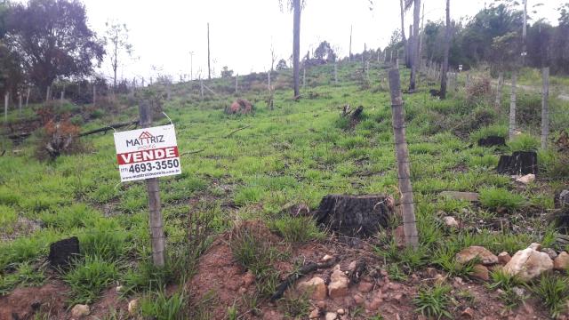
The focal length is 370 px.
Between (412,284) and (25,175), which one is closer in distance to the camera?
(412,284)

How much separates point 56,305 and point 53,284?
0.90 ft

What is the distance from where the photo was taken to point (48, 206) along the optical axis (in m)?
5.64

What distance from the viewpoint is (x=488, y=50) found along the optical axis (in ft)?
74.2

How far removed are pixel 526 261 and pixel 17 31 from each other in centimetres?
2939

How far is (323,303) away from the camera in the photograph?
2.99 meters

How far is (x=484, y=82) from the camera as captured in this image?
1127 centimetres

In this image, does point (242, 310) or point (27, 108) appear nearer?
point (242, 310)

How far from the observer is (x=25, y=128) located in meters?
16.7

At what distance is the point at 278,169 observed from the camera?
7.16 metres

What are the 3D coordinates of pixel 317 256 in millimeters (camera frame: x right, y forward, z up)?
(315, 3512, -912)

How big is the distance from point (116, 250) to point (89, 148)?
7781mm

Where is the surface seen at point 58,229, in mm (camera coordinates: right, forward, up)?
(-2816, 4625, -869)

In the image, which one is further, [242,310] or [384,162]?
[384,162]

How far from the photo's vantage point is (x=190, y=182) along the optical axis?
6.33 m

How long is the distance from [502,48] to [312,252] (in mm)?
15729

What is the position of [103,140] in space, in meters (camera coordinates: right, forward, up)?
(-6.21, 12.75, 0.69)

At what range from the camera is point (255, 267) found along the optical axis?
330 centimetres

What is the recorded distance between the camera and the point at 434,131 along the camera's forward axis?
361 inches

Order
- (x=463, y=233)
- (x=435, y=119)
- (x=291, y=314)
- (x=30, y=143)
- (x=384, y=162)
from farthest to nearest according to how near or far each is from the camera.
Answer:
1. (x=30, y=143)
2. (x=435, y=119)
3. (x=384, y=162)
4. (x=463, y=233)
5. (x=291, y=314)

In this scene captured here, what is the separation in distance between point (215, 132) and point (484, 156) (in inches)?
322

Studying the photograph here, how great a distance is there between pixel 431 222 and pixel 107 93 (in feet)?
88.9

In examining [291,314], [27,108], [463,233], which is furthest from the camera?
[27,108]
